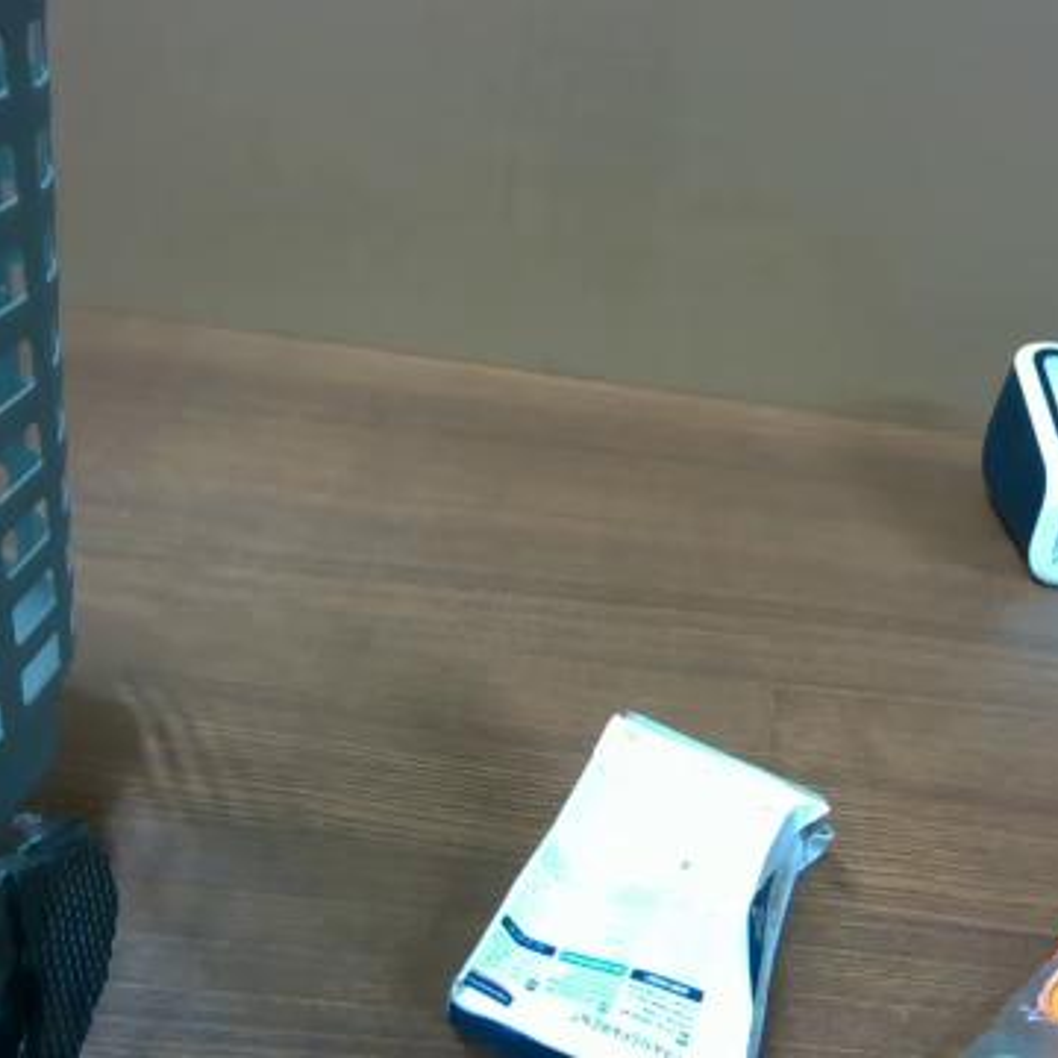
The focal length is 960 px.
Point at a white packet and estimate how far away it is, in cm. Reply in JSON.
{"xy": [621, 965], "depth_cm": 25.0}
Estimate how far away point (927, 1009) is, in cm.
27.6
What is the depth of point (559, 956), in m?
0.251
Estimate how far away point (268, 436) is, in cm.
51.2
